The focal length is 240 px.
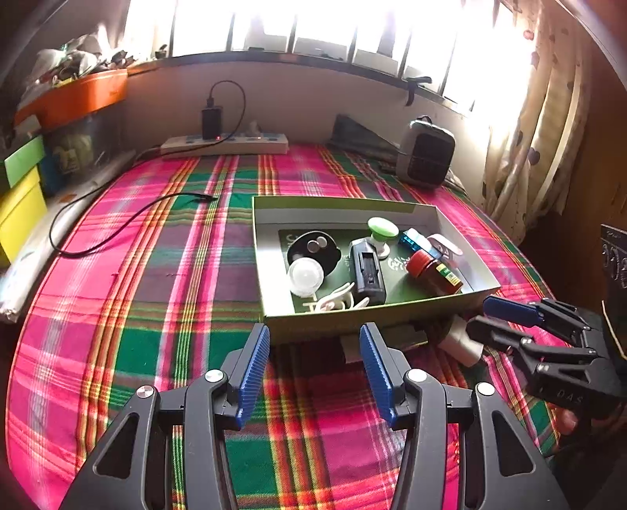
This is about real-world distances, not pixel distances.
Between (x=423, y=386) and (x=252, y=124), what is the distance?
51.6 centimetres

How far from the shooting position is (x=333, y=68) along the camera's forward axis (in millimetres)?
412

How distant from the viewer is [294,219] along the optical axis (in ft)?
0.861

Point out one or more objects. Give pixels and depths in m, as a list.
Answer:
- plaid-covered bed [157, 275]: 0.185 m
- green box [353, 320]: 0.157 m

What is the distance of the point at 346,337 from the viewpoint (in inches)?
6.56

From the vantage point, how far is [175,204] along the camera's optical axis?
0.264m

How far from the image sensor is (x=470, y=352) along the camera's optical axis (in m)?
0.159

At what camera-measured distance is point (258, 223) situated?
25.4 centimetres

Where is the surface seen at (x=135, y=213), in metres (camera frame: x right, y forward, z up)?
(-0.225, 0.240, 0.068)

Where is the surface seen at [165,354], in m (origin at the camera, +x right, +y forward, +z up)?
(-0.104, 0.139, -0.062)

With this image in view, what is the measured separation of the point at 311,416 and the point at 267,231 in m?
0.181

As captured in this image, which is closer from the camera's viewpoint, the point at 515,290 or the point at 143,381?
the point at 143,381

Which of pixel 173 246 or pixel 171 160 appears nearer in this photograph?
pixel 173 246

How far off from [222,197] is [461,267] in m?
0.313

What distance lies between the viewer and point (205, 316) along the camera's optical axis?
0.168 metres

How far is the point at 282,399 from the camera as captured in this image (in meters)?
0.136

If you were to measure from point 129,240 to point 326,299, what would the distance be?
0.219 meters
